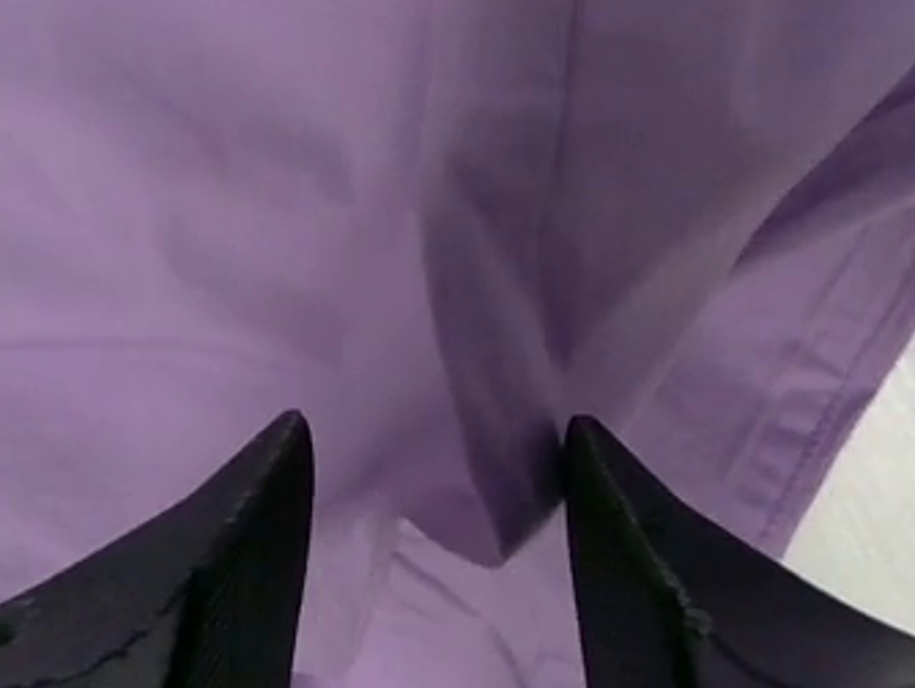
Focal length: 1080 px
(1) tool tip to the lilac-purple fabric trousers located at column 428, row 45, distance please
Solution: 0.088 m
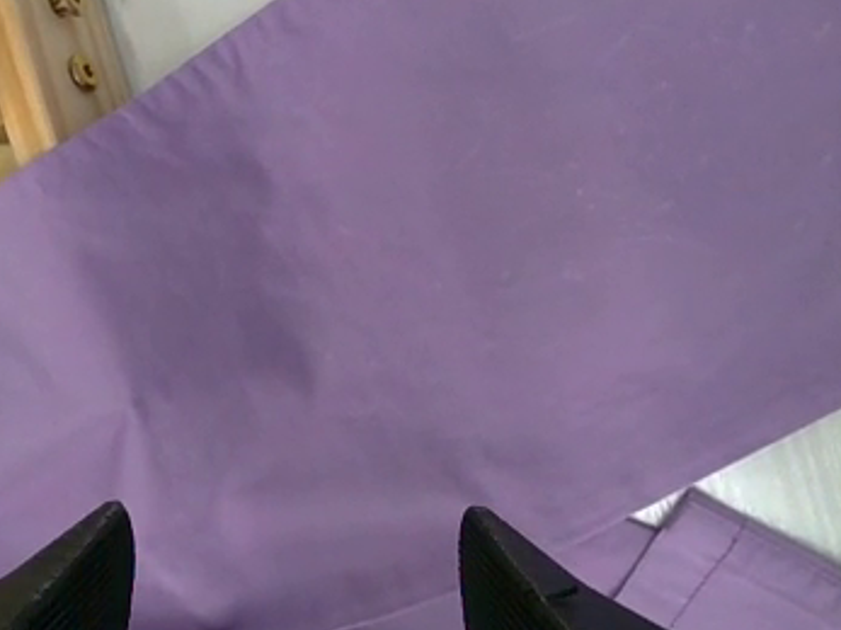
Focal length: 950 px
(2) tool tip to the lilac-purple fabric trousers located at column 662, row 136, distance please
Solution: 0.180 m
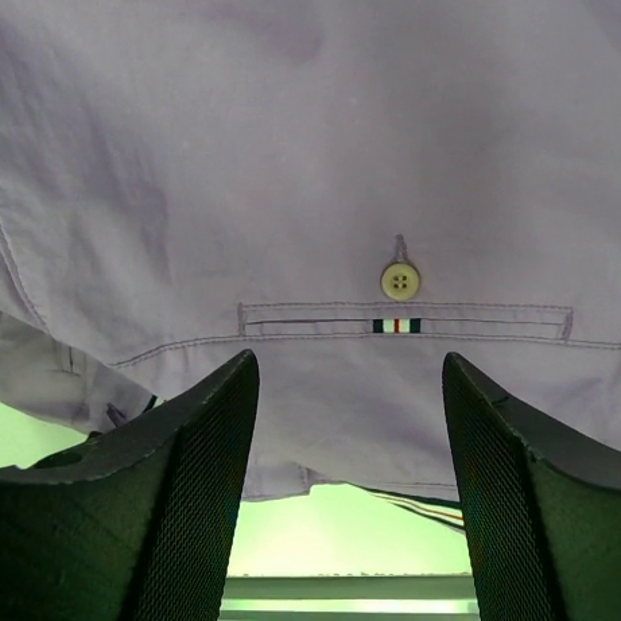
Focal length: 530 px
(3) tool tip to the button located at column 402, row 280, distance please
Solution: 0.071 m
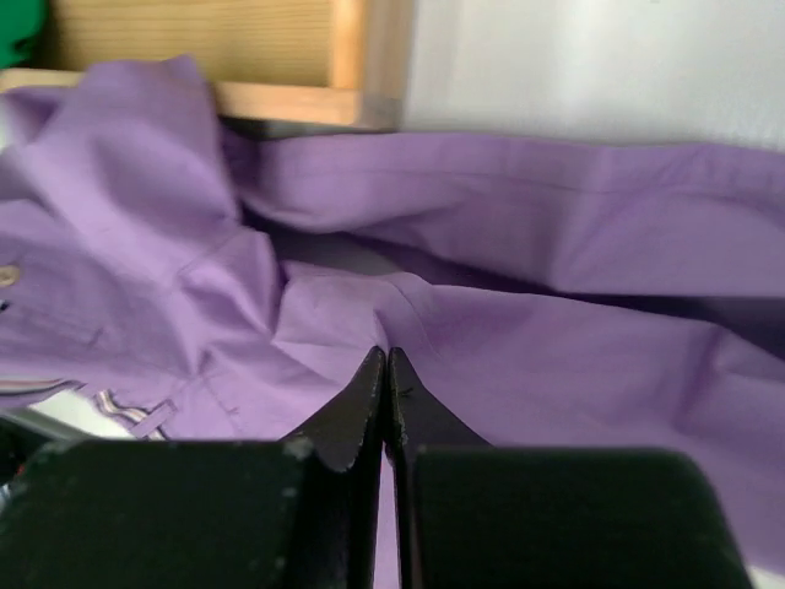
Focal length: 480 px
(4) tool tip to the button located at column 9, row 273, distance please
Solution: 0.304 m
